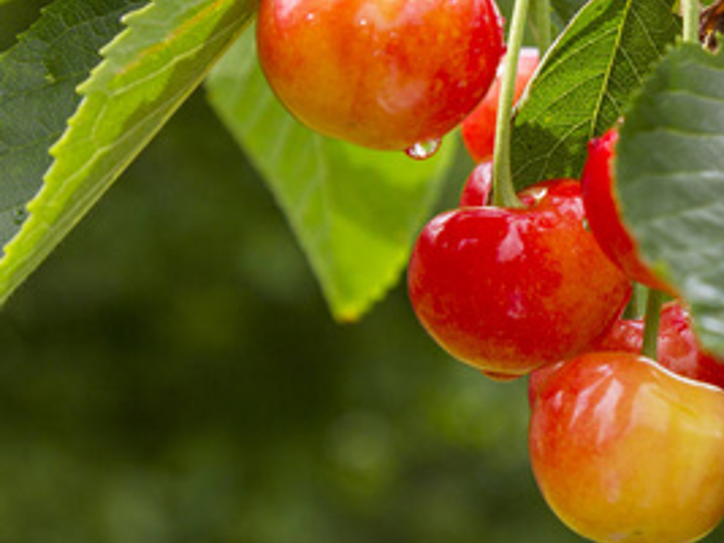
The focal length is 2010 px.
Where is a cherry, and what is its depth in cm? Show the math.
Location: (378, 44)
Opposite edges: (258, 20), (494, 69)
Size in the image = sqrt((494 - 258)^2 + (69 - 20)^2) = 241 px
Physical size ≈ 2.2 cm
Distance = focal length * physical size / size in the image = 2010 * 2.2 / 241 = 18.3 cm
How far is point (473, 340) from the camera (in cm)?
18.9
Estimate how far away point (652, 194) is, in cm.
15.9
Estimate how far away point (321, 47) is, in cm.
18.0
